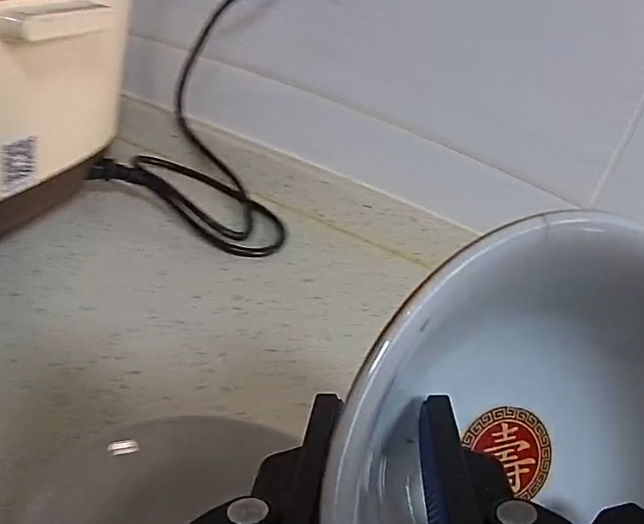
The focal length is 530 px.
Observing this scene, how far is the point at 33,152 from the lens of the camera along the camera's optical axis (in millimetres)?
272

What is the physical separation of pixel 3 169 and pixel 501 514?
11.40 inches

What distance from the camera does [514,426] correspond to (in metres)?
0.127

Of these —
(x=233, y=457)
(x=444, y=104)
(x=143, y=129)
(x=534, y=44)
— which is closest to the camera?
(x=233, y=457)

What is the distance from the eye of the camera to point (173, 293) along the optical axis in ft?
1.027

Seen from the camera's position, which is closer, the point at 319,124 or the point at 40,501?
the point at 40,501

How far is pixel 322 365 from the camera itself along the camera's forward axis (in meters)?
0.297

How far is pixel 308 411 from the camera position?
26.5cm

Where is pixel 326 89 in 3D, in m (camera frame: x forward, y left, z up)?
(0.401, -0.002, 0.134)

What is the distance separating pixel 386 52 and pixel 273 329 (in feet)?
0.719

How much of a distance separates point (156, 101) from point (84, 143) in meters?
0.147

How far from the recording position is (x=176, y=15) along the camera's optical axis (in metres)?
0.413

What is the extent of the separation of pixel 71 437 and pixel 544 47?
376mm

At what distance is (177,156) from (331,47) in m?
0.161

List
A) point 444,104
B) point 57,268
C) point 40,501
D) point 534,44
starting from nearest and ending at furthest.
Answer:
point 40,501
point 57,268
point 534,44
point 444,104

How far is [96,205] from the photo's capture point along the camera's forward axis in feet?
1.198

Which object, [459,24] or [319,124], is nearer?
[459,24]

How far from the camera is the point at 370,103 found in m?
0.394

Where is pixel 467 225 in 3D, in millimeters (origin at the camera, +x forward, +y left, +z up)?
(411, -115, 29)

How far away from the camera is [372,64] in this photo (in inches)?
15.02

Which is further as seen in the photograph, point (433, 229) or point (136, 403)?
point (433, 229)

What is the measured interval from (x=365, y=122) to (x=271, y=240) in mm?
117

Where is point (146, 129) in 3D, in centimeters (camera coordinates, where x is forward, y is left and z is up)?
(44.7, 15.8, 11.7)
